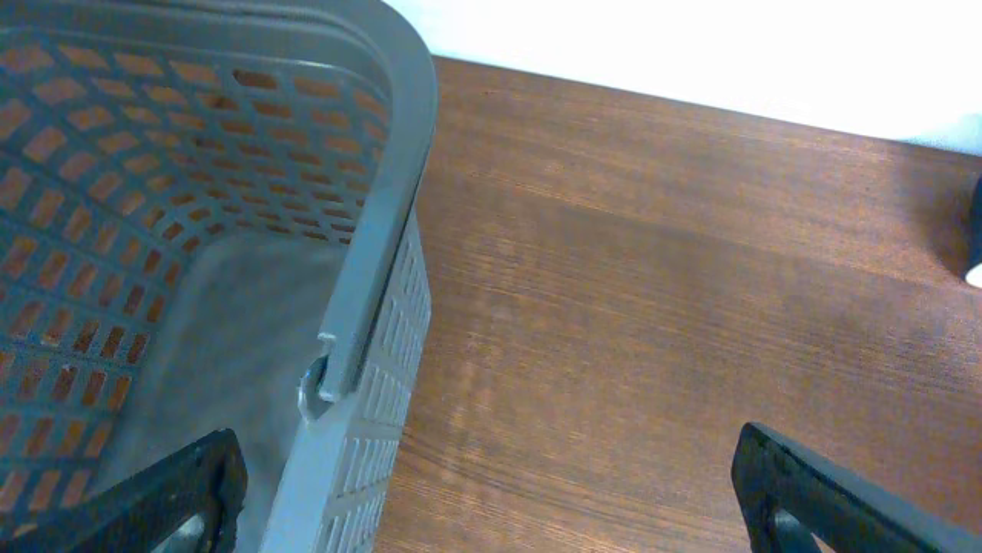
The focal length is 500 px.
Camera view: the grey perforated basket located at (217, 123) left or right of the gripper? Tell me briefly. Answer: Left, that's it.
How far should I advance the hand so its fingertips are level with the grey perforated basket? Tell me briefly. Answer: About 25.6 cm, forward only.
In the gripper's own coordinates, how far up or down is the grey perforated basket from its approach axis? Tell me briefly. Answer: It's 2.1 cm up.
